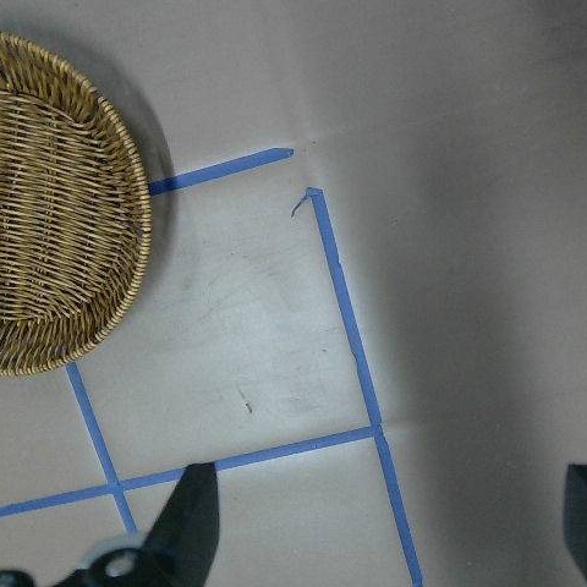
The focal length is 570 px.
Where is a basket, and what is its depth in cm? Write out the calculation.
Pixel: (42, 176)
Opposite edges: (44, 50), (44, 369)
Apparent size = 369 − 50 = 319 px
Actual size ≈ 22.8 cm
Depth = focal length × actual size / apparent size = 570 × 22.8 / 319 = 40.7 cm
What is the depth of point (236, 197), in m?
0.435
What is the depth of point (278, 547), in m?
0.496
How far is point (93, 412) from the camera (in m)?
0.477
